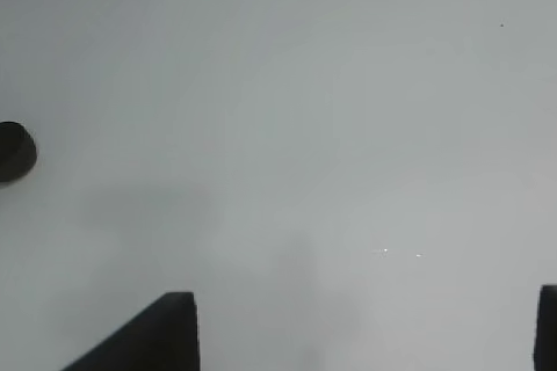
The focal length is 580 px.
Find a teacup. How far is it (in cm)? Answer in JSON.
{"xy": [2, 151], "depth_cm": 44.3}
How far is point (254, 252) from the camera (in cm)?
39.4
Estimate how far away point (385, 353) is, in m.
0.349
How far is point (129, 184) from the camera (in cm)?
43.4
